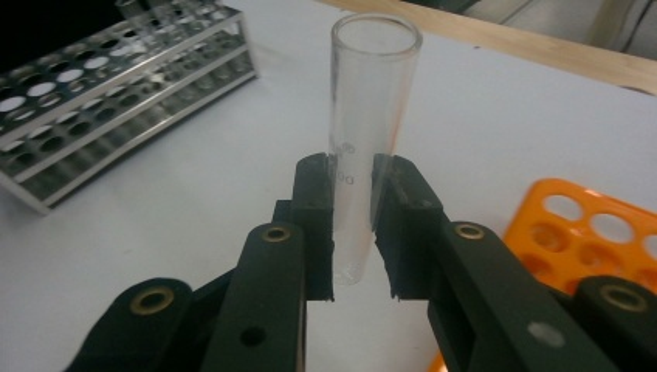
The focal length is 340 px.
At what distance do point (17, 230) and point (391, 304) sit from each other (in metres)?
0.303

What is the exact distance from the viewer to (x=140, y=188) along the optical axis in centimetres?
28.9

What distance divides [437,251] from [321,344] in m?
0.142

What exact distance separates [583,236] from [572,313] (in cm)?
13.0

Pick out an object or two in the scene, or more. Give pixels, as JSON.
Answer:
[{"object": "clear glass test tube", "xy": [364, 146]}]

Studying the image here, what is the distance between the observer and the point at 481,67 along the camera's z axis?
0.347 meters

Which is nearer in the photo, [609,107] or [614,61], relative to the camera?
[609,107]

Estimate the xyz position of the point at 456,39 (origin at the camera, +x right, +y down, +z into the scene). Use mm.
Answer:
(163, -186, 425)

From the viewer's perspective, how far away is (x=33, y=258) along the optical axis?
25.5 cm

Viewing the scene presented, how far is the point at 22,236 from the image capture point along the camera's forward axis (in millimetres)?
269

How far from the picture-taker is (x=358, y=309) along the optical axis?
203 mm

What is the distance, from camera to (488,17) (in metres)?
1.806

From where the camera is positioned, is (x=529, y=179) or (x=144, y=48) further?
(x=144, y=48)

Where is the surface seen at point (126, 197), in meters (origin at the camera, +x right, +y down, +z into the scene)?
(-0.171, 0.010, 0.284)

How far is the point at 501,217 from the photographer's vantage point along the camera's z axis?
23.1cm

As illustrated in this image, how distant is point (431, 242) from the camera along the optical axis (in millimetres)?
79

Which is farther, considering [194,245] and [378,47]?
[194,245]

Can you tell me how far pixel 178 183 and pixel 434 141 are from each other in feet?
0.726
